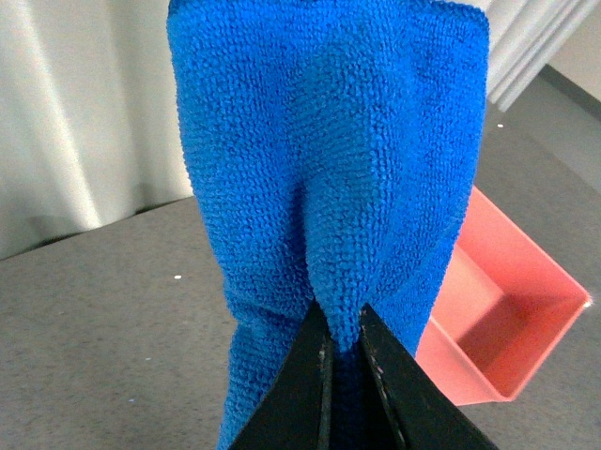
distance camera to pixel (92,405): 392 mm
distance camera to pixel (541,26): 727 mm
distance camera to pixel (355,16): 102 mm
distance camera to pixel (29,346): 411 mm
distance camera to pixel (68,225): 503 mm
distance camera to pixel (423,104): 110 mm
